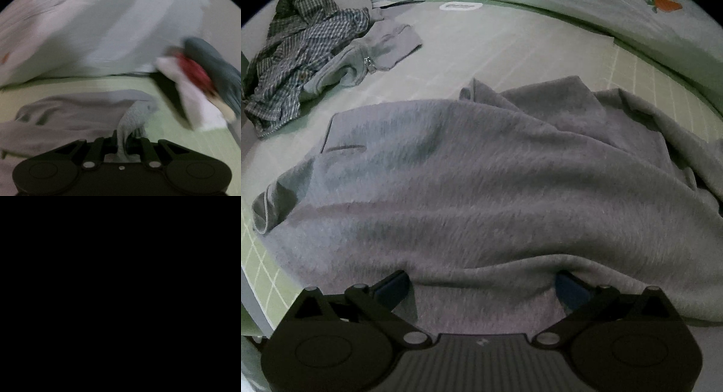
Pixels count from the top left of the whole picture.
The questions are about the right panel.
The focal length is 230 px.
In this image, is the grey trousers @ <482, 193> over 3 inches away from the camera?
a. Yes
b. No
a
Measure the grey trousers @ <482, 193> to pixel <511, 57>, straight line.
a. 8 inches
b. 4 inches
a
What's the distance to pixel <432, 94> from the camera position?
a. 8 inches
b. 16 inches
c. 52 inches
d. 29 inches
a
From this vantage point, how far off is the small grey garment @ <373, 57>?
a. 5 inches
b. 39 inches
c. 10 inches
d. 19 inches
c
